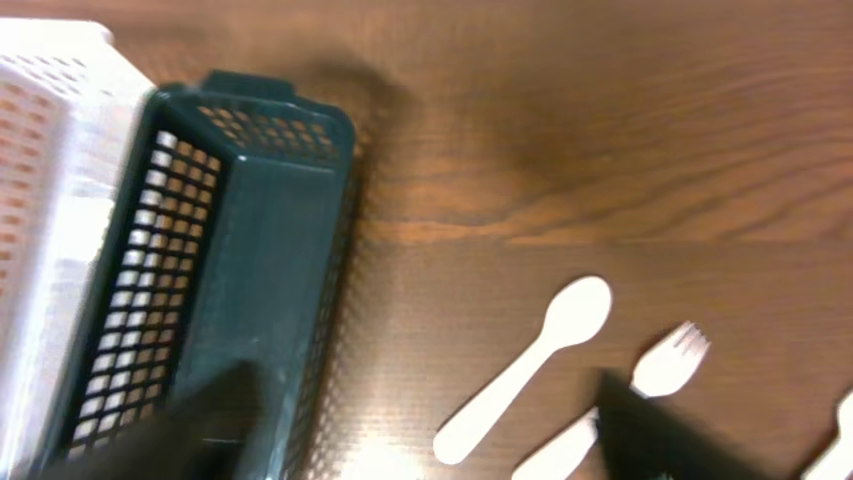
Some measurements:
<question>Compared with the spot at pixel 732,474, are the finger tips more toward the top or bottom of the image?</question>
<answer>Top.</answer>
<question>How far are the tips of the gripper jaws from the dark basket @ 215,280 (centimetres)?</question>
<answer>~26.7 cm.</answer>
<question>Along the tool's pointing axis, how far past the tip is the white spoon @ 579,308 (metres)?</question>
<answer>~0.174 m.</answer>
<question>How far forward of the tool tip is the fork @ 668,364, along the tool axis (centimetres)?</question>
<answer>~14.5 cm.</answer>
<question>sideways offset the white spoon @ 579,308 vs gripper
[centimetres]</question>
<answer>10.5 cm to the right.</answer>
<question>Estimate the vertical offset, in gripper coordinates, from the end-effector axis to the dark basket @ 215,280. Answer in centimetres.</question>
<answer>8.8 cm down.</answer>
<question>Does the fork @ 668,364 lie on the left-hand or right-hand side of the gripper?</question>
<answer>Right.</answer>
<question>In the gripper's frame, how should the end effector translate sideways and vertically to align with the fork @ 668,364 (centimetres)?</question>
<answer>15.6 cm to the right, 11.6 cm down.</answer>
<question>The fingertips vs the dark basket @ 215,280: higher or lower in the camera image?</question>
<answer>Lower.</answer>
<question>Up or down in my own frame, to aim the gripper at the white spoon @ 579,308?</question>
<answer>Down.</answer>
